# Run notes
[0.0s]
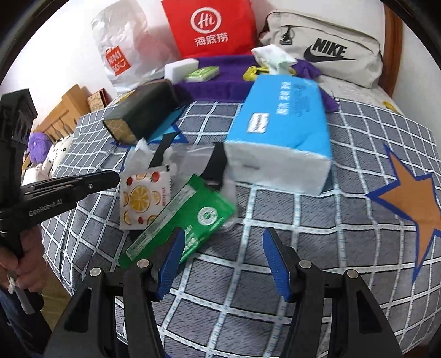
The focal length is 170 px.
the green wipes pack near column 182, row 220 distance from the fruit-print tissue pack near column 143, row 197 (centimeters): 5
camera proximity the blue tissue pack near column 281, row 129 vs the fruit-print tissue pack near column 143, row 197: blue tissue pack
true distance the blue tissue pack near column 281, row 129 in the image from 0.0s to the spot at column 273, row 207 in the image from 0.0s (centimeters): 7
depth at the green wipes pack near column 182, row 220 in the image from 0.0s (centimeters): 15
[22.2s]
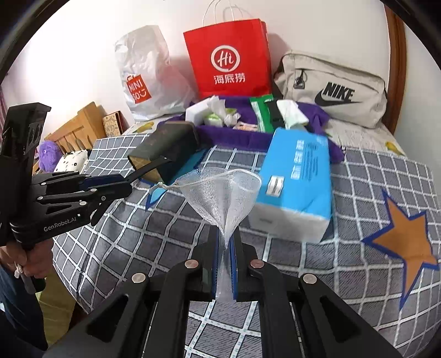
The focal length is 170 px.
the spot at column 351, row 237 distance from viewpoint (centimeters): 16
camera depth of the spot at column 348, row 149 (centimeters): 26
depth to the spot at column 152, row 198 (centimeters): 27
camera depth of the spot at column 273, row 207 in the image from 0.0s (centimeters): 15
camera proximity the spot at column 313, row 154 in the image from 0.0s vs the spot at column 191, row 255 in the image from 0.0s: spot at column 313, row 154 in the image from 0.0s
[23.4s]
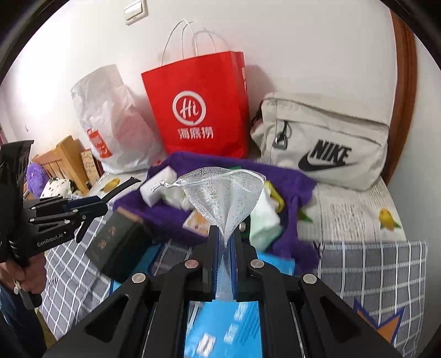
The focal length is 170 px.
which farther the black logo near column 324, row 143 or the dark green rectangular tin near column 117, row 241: black logo
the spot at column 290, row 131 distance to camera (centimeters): 32
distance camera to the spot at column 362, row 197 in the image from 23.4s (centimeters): 30
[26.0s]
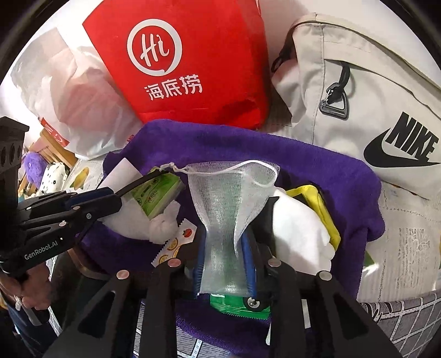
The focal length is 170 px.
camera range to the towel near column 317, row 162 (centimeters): 17
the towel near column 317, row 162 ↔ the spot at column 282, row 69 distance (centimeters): 13
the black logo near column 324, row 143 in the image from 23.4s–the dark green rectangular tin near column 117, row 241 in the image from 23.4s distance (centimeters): 42
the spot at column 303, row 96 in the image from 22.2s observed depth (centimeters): 37
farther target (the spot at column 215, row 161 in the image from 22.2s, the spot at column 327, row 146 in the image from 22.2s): spot at column 215, row 161 in the image from 22.2s
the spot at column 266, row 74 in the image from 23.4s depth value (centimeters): 37
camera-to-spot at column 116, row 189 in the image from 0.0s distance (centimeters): 20
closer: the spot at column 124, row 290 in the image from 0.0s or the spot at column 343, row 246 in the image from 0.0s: spot at column 124, row 290 in the image from 0.0s
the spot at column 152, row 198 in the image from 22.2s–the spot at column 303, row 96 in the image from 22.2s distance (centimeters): 44
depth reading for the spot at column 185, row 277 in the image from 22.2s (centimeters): 7
